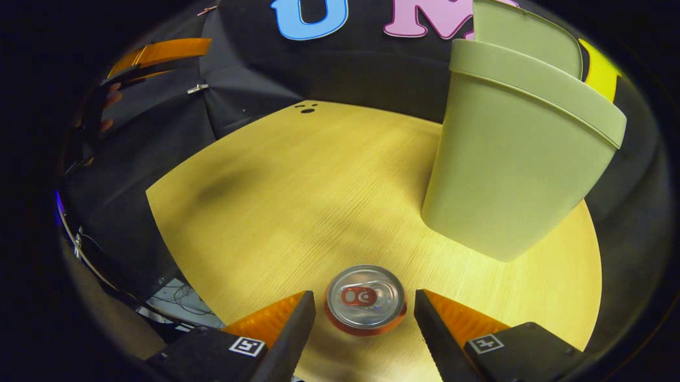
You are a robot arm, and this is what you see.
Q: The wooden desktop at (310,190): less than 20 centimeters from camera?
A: No.
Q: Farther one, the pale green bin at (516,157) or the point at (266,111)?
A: point at (266,111)
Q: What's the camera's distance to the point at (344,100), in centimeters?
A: 72.6
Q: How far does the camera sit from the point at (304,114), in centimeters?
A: 68.2
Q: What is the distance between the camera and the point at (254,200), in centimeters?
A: 34.9
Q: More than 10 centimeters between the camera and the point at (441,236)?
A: Yes.
